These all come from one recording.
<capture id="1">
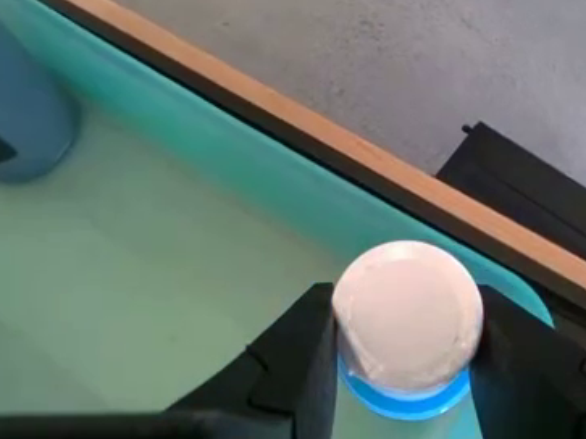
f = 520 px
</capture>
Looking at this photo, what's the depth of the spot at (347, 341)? 4 inches
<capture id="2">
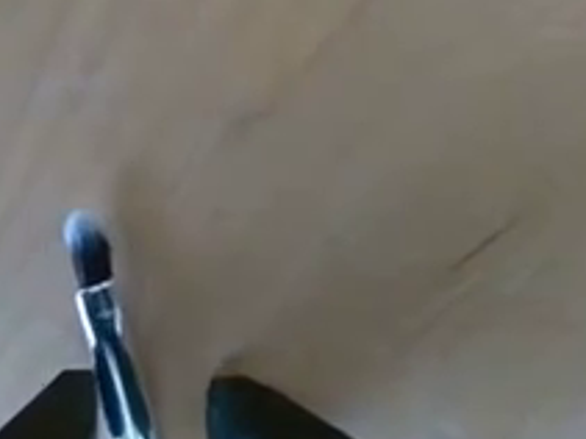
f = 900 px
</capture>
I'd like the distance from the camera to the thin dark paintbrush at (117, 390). 4 inches
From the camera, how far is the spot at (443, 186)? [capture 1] 7 inches
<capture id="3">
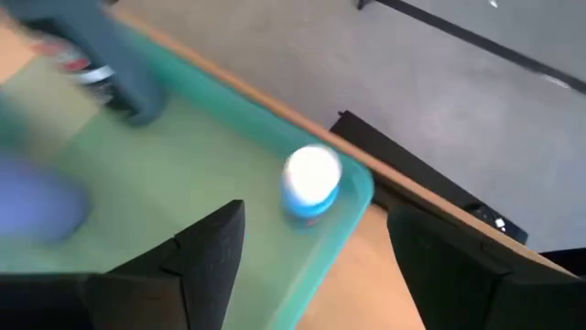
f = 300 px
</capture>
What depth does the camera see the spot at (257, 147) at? 10 inches
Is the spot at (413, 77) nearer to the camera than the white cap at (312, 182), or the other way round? the white cap at (312, 182)
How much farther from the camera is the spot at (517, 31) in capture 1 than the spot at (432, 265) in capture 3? 44 inches
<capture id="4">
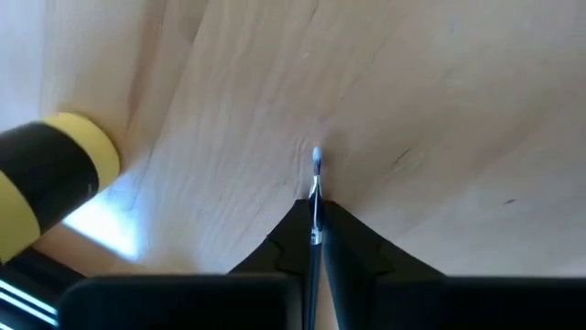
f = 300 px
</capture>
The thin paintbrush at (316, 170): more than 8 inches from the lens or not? no
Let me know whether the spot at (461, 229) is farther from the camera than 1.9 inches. yes
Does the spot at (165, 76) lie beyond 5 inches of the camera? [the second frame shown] no
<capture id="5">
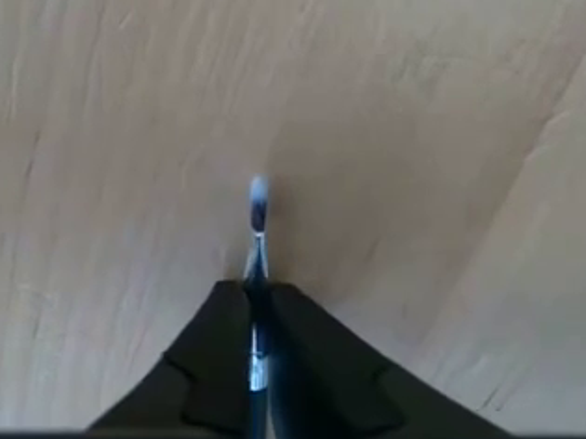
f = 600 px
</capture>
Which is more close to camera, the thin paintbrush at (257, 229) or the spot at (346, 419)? the spot at (346, 419)
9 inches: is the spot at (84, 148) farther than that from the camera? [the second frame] no
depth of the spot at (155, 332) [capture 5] 4 inches
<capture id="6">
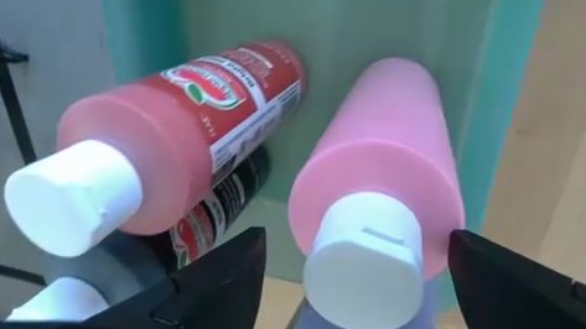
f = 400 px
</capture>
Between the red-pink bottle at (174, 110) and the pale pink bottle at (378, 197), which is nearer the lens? the pale pink bottle
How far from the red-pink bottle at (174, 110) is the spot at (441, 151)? 3 inches
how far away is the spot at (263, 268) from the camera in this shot 4 inches
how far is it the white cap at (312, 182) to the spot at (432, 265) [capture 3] 3 inches
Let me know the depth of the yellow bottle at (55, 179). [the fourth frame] 4 inches
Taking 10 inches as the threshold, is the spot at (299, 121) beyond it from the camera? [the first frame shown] no
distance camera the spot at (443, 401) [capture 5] 3 inches
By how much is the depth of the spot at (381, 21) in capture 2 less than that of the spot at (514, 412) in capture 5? 1 inch
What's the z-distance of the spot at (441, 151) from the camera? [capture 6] 4 inches
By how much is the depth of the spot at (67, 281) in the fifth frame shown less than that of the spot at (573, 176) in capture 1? 37 inches
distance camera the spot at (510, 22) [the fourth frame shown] 3 inches
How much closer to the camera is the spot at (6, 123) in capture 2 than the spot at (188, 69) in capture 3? 5 inches
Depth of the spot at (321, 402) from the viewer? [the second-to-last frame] 3 inches
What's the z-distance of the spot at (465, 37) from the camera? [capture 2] 3 inches
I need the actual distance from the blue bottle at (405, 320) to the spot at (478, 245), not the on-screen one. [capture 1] 4 inches
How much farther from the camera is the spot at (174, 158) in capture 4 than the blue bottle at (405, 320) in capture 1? 1 inch
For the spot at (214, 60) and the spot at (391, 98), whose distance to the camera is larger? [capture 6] the spot at (214, 60)
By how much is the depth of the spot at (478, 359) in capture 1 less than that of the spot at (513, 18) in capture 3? 53 inches
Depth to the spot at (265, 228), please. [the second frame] 4 inches
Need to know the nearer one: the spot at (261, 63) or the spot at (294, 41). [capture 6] the spot at (261, 63)
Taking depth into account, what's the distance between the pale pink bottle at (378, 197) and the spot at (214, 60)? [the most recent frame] 4 inches
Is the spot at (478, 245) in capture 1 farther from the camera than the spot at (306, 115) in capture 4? yes
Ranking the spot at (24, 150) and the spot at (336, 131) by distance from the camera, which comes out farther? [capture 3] the spot at (336, 131)
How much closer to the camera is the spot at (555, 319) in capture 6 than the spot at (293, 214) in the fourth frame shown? 1 inch
